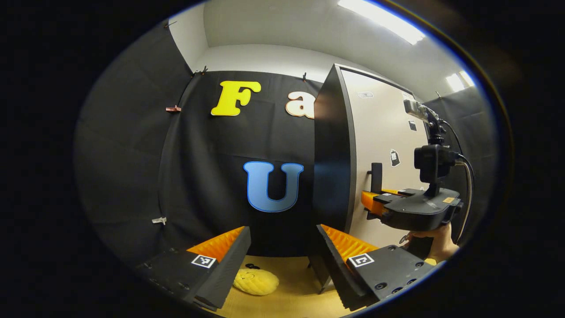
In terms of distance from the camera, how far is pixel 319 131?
0.563 metres

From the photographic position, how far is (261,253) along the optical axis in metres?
0.682

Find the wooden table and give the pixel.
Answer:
[295,291]

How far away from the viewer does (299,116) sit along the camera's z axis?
0.827 metres

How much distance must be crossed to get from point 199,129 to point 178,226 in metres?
0.681

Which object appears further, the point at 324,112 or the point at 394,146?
the point at 324,112

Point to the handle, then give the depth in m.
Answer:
(376, 172), 0.258 m

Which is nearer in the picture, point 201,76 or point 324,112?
point 324,112

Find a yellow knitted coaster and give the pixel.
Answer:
(256, 282)

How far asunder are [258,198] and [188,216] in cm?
44.3

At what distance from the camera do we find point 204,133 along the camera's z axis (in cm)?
69.5

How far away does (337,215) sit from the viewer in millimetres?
328

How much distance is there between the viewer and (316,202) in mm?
536

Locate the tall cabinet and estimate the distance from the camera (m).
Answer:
(329, 154), 0.442 m

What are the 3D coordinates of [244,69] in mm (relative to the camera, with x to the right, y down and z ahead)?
(-288, -811, 869)

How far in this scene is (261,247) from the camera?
68.5cm

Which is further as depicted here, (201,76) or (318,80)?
(318,80)

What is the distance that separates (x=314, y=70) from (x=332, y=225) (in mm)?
1314

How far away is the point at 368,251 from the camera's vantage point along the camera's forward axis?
7.4cm

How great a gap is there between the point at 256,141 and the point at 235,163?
17.5 cm

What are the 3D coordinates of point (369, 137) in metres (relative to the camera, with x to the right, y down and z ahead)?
(0.222, -0.066, 0.302)
